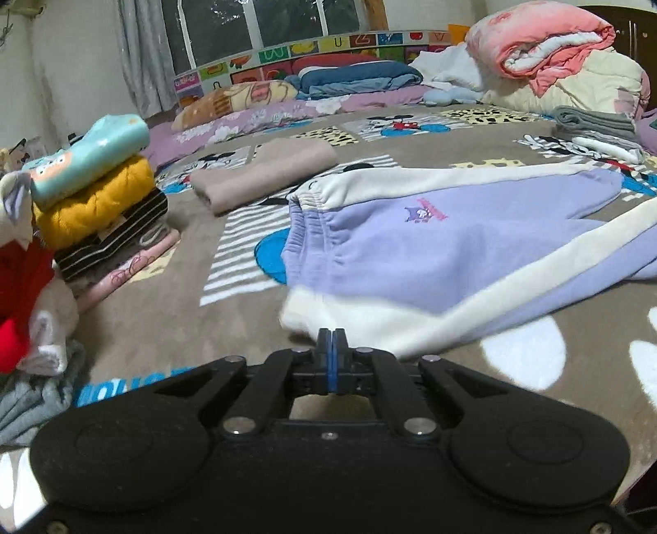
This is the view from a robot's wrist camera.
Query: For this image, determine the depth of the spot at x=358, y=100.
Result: Around 115.5 centimeters.
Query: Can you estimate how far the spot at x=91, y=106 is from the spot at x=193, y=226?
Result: Around 173.2 centimeters.
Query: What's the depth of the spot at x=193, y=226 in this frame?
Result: Around 45.5 centimeters.
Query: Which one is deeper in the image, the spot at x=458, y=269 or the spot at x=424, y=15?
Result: The spot at x=424, y=15.
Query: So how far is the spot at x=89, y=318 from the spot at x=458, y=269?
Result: Around 41.1 centimeters.
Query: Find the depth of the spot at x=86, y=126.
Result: Around 130.4 centimeters.
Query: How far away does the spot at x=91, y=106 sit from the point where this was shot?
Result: Around 124.7 centimeters.
